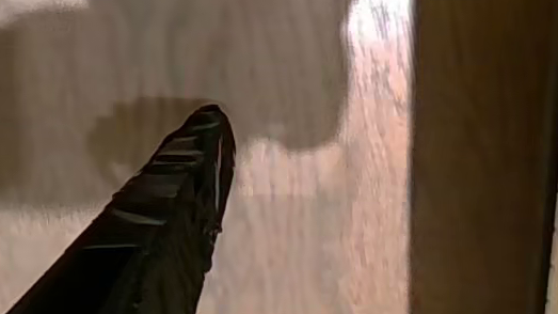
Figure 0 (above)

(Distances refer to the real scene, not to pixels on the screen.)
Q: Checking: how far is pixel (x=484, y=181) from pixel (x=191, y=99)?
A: 0.191 m.
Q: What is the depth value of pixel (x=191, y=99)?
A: 0.418 m.
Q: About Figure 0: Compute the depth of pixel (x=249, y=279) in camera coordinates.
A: 0.461 m.
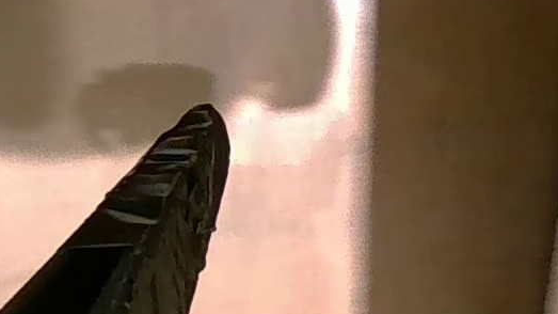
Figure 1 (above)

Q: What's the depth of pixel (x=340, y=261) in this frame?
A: 0.489 m.
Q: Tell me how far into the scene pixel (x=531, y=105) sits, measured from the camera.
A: 0.446 m.
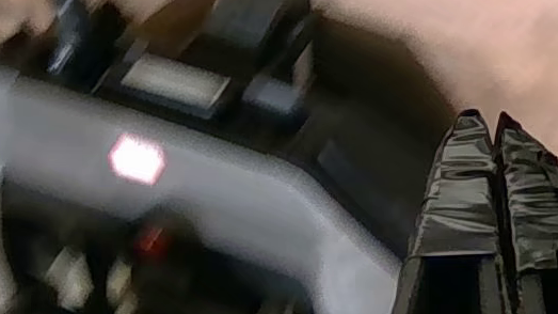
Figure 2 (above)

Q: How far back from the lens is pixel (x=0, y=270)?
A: 0.651 m.
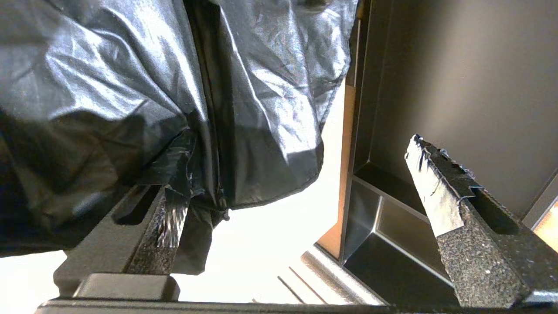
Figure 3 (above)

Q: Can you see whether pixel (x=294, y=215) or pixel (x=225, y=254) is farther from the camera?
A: Pixel (x=294, y=215).
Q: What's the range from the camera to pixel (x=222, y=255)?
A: 0.285 m.
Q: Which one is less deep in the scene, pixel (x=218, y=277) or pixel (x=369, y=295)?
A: Pixel (x=218, y=277).
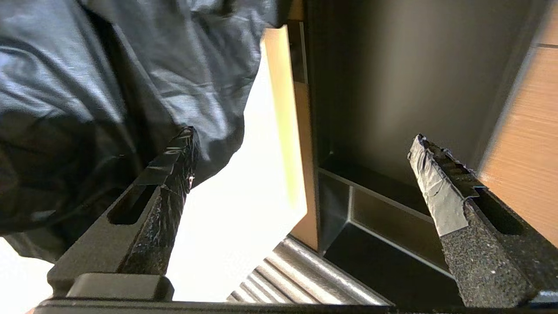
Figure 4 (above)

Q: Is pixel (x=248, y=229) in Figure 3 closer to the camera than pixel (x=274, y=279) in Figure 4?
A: Yes.
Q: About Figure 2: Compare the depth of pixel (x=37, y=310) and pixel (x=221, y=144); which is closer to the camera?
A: Pixel (x=221, y=144).
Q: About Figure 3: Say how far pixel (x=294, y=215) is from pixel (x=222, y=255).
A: 0.115 m.
